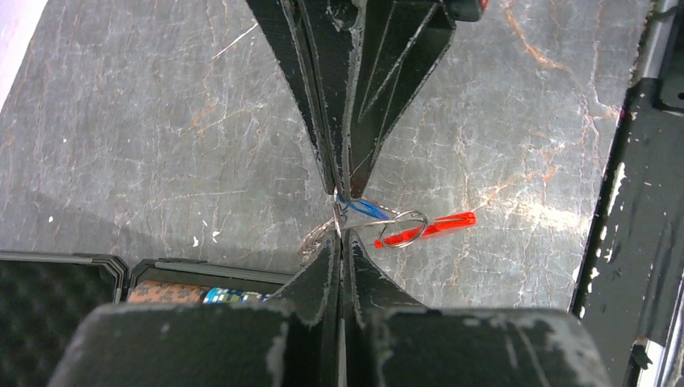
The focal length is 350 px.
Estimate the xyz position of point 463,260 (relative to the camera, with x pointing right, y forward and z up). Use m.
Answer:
(0.101, 0.305, -0.058)

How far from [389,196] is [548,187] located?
0.14m

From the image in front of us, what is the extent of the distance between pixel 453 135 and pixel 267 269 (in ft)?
0.72

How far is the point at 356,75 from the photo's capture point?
0.335 ft

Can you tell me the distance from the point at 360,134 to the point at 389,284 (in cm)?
6.0

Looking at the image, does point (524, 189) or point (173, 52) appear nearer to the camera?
point (524, 189)

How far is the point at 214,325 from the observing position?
3.2cm

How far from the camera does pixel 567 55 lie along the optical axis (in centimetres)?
31.2

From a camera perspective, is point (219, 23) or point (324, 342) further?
point (219, 23)

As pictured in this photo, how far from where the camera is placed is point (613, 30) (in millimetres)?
307

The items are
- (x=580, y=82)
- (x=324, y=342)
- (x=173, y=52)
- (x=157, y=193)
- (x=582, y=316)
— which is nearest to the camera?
(x=324, y=342)

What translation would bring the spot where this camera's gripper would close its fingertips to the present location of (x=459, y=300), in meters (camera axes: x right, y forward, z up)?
(0.099, 0.151, -0.073)

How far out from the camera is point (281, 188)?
0.35m

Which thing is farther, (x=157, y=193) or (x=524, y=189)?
(x=157, y=193)

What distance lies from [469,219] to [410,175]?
6.6 centimetres

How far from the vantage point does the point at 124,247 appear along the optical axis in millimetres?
385

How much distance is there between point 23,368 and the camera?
29.7cm

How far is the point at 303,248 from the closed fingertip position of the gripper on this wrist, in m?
0.20

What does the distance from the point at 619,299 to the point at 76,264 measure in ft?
1.50

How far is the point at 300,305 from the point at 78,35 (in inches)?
21.99

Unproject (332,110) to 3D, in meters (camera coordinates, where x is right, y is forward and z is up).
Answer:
(-0.005, 0.114, 0.028)

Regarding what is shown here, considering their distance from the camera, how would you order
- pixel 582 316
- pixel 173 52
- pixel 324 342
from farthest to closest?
1. pixel 173 52
2. pixel 582 316
3. pixel 324 342

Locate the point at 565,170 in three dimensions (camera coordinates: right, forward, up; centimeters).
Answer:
(18.8, 29.8, 2.1)

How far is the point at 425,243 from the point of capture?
1.030ft

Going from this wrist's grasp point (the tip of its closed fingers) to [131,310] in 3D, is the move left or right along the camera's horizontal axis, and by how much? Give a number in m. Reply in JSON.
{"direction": "left", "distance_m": 0.019}

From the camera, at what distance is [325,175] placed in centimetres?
13.9

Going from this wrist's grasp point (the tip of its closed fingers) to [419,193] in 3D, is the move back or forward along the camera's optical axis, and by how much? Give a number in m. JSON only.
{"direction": "forward", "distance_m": 0.173}
